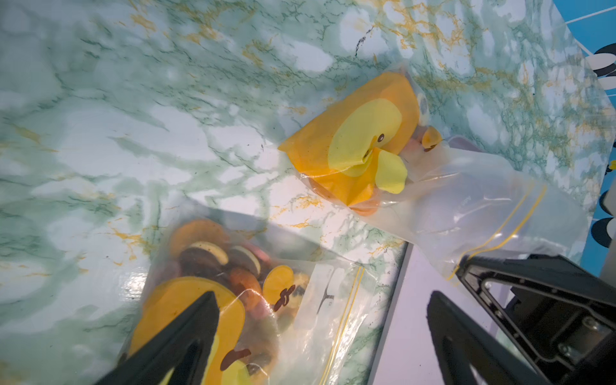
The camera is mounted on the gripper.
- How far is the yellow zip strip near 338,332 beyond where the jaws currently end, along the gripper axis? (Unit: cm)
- About 8.6 cm
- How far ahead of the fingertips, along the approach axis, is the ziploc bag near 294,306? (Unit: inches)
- About 2.4 in
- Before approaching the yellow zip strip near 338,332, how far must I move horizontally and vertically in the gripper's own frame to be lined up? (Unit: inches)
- 0.9 in right, 6.7 in down
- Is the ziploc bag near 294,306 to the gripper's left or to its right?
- Left
